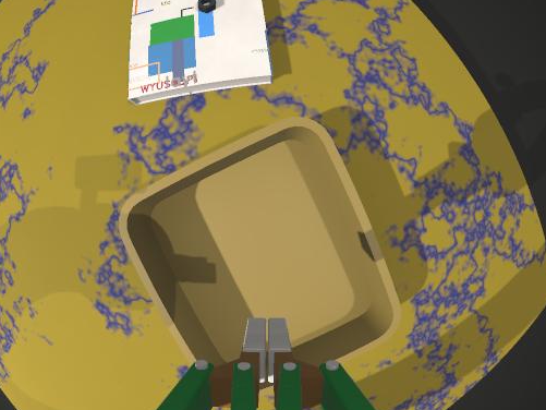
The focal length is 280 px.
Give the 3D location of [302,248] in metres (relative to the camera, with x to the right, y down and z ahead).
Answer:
(0.026, 0.038, 0.246)

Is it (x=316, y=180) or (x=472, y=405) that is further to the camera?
(x=472, y=405)

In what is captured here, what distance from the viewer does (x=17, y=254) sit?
9.40 inches

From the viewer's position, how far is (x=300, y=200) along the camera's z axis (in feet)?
0.805

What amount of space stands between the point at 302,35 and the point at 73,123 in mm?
252

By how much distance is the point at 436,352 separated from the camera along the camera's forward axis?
259 millimetres

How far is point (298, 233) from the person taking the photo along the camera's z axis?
246 mm

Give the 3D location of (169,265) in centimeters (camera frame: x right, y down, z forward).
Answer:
(-9.4, 5.5, 24.2)

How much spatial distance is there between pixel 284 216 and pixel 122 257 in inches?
6.32

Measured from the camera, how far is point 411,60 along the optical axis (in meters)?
0.249

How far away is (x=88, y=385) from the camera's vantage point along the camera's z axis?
246 millimetres

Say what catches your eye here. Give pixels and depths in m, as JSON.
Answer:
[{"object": "bin", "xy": [263, 250], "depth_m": 0.245}, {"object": "nut", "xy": [208, 7], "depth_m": 0.213}, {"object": "book", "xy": [190, 35], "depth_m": 0.222}]

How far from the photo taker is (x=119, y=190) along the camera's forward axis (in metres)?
0.242

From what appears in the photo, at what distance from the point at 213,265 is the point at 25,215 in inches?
9.23

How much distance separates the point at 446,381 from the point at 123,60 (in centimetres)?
52.4

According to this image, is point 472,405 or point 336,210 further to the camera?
point 472,405

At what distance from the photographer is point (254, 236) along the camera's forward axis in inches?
9.63
